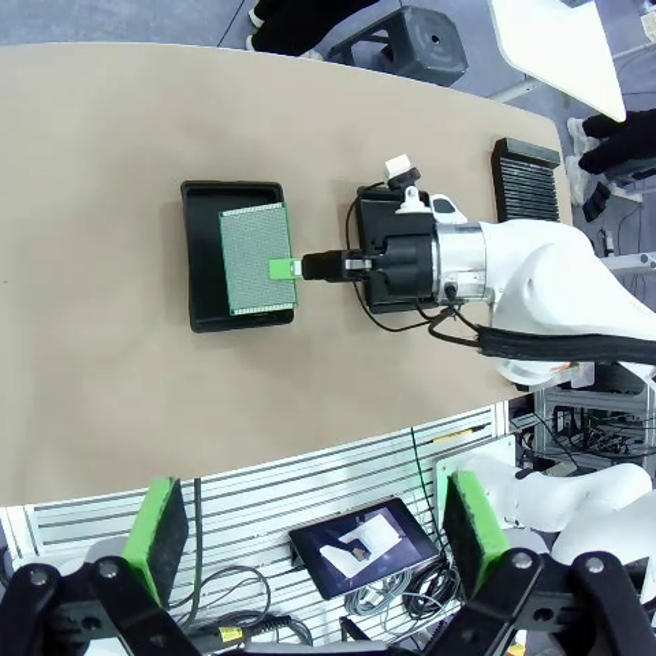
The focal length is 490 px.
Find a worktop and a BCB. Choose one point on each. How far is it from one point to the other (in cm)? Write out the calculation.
Worktop: pixel (53, 275), depth ≈ 53.6 cm
BCB: pixel (252, 260), depth ≈ 55.5 cm
Difference in the image plane ≈ 24.3 cm
Depth difference = 55.5 - 53.6 = 1.9 cm
Straight-line distance = √(difference in the image plane² + depth difference²) = √(24.3² + 1.9²) = 24.4 cm
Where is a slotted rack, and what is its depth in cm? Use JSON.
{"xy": [522, 176], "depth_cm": 88.5}
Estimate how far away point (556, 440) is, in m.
2.00
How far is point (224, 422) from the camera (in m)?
0.64
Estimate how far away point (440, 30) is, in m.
1.46
